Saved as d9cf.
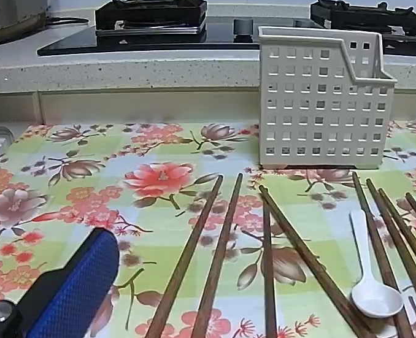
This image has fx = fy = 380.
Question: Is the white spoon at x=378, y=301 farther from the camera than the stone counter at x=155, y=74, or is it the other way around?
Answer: The stone counter

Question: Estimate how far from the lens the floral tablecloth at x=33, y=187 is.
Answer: Around 39cm

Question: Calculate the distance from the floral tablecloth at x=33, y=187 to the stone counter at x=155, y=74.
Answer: Around 22cm

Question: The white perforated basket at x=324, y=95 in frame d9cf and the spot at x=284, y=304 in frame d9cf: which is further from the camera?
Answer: The white perforated basket at x=324, y=95 in frame d9cf

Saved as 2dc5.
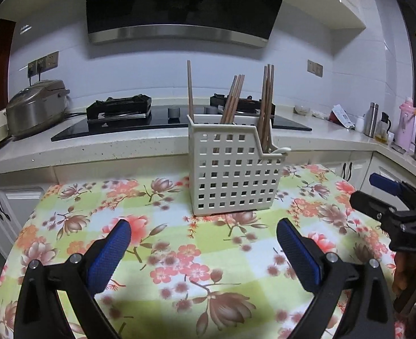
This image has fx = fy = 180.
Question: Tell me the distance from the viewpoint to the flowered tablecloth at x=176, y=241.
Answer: Around 23cm

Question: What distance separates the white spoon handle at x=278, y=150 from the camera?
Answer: Around 25cm

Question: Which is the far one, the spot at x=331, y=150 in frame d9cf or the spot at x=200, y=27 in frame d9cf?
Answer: The spot at x=200, y=27 in frame d9cf

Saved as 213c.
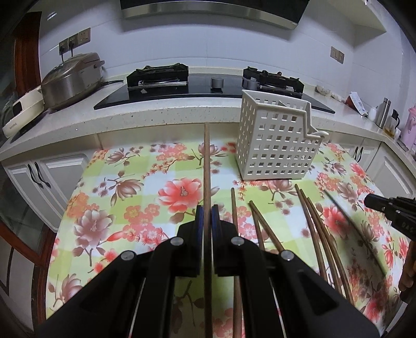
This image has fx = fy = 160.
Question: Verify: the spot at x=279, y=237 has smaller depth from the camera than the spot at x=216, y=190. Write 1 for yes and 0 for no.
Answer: 1

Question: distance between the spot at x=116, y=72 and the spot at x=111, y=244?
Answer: Around 91cm

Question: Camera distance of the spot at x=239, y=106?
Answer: Around 33cm

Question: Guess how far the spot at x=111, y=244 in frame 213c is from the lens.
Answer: Around 18cm

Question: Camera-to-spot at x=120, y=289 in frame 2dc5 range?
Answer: Around 15cm

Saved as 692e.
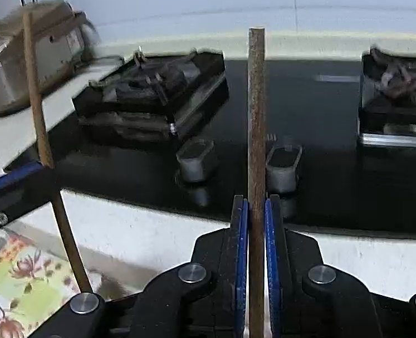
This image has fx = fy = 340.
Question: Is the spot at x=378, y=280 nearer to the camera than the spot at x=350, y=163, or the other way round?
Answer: The spot at x=378, y=280

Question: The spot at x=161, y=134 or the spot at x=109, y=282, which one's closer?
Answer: The spot at x=109, y=282

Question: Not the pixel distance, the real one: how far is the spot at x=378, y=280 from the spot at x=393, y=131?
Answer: Around 21cm

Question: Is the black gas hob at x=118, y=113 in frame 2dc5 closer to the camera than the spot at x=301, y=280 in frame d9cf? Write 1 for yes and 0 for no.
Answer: 0

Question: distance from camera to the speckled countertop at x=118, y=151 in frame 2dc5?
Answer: Around 32cm

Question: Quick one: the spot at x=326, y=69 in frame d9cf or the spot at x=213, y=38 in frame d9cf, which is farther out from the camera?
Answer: The spot at x=213, y=38 in frame d9cf

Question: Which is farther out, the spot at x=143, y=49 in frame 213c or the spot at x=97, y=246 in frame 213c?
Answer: The spot at x=143, y=49 in frame 213c

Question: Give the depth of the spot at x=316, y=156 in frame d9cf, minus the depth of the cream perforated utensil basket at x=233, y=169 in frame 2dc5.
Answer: 16cm

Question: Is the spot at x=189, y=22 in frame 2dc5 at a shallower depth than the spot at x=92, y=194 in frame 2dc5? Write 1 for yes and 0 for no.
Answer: 0

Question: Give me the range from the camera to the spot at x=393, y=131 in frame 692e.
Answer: Around 38cm

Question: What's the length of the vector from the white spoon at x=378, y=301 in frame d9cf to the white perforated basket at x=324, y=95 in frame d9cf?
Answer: Around 22cm

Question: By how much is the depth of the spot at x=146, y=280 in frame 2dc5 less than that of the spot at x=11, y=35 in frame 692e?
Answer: 47cm

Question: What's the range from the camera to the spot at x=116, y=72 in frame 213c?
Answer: Around 67cm

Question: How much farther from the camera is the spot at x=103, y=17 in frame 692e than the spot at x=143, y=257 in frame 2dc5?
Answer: 69cm

